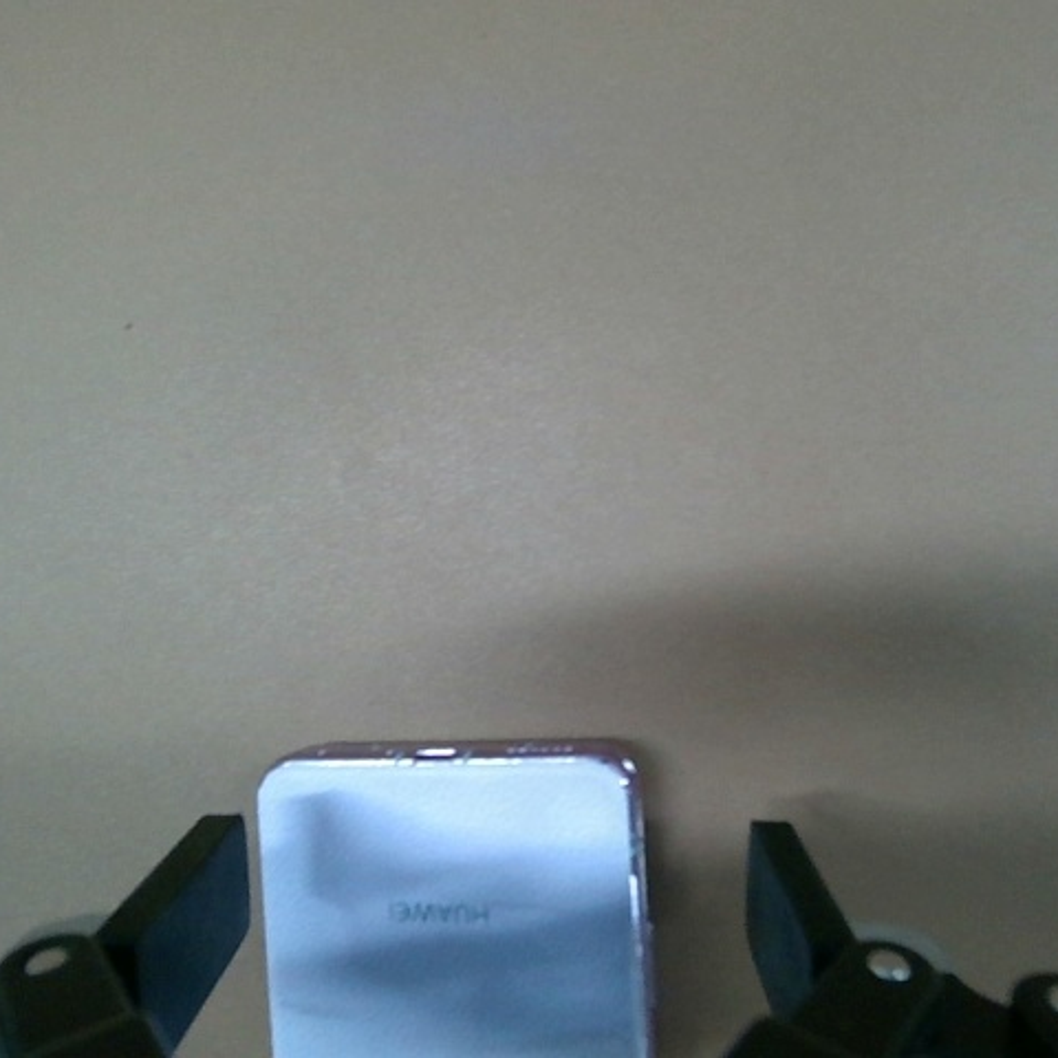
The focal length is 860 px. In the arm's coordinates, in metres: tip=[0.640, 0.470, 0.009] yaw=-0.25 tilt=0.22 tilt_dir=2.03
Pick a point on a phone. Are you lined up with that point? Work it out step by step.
Phone: at (452, 904)
Spot straight below the gripper: (507, 841)
Offset right in the image ~ -0.011 m
Offset up in the image ~ -0.012 m
Image right, in the arm's axes = (cos(yaw), sin(yaw)) = (cos(-0.25), sin(-0.25)) = (0.969, -0.247)
Image up, in the arm's axes = (-sin(yaw), cos(yaw)) = (0.247, 0.969)
Move = offset right * image right + offset up * image up = -0.011 * (0.969, -0.247) + (-0.012) * (0.247, 0.969) = (-0.014, -0.009) m
New position = tip + move = (0.640, 0.470) + (-0.014, -0.009) = (0.626, 0.461) m
Length of the move = sqrt((-0.014)**2 + (-0.009)**2) = 0.017 m
Lined up (within 0.02 m)? 0.017 < 0.02, so yes
